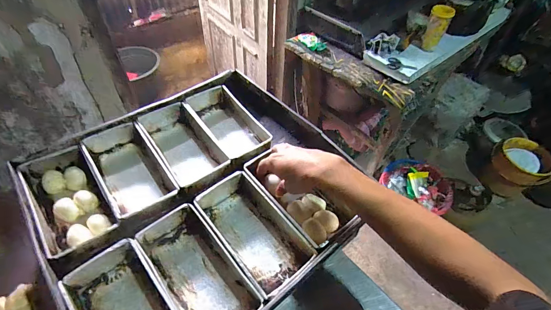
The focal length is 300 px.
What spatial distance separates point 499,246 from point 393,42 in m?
1.418

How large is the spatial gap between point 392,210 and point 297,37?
1.210 meters

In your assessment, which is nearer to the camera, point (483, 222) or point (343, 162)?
point (343, 162)

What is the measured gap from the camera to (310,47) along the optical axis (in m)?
1.359

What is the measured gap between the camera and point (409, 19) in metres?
1.362

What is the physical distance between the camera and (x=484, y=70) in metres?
2.009

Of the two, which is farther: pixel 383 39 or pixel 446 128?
pixel 446 128

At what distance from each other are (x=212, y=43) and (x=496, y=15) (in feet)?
5.544

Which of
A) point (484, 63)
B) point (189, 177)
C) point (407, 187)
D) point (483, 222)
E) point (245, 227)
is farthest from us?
point (484, 63)

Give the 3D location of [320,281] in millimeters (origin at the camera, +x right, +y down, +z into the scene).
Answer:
(81, 229, 542)

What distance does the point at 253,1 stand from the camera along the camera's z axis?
1.532m

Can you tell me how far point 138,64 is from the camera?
2.369 metres

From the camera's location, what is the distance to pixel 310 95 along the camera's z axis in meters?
1.651

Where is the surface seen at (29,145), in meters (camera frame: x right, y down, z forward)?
(-0.810, -0.033, 0.998)

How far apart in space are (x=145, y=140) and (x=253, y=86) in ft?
0.831

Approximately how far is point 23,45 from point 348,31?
116.1 centimetres

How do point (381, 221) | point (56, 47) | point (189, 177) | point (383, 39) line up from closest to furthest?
1. point (381, 221)
2. point (189, 177)
3. point (56, 47)
4. point (383, 39)

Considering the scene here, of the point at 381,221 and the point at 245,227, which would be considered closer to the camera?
the point at 381,221

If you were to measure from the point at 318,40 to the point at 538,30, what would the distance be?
52.12 inches

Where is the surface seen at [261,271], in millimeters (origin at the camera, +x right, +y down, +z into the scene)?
(-21, 178, 461)

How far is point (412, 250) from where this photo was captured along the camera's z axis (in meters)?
0.363

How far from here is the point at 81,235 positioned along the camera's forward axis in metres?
0.462

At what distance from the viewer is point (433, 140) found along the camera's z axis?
78.31 inches
